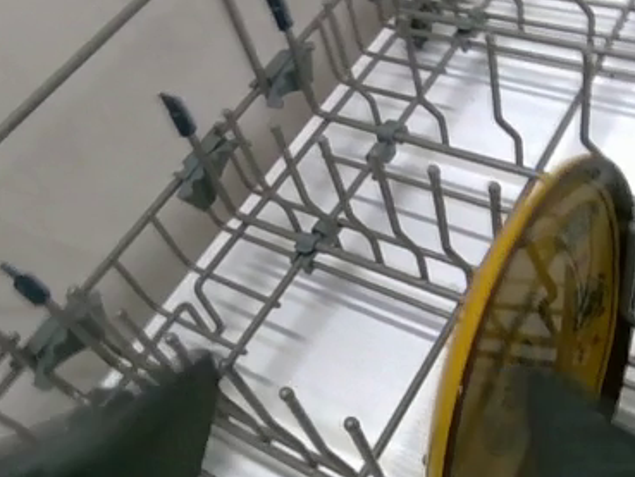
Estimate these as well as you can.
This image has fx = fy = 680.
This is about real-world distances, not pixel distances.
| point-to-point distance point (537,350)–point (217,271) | 23.1 cm |
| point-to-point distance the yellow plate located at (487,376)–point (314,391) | 19.4 cm |
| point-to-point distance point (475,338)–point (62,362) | 22.2 cm |
